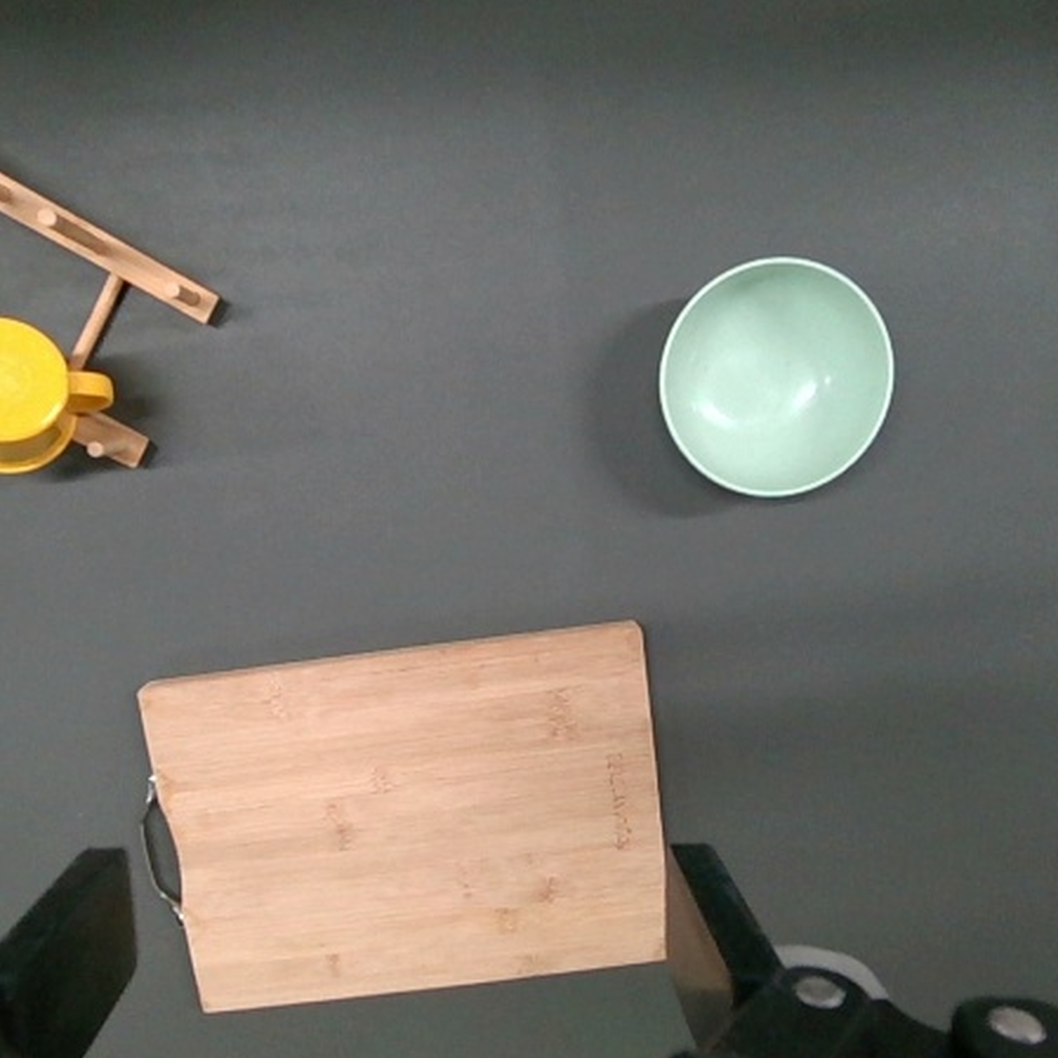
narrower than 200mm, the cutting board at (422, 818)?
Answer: no
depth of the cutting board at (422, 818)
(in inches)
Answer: 24.0in
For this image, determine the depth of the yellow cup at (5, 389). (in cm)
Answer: 47.4cm
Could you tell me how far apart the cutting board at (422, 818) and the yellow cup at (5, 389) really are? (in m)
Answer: 0.363m
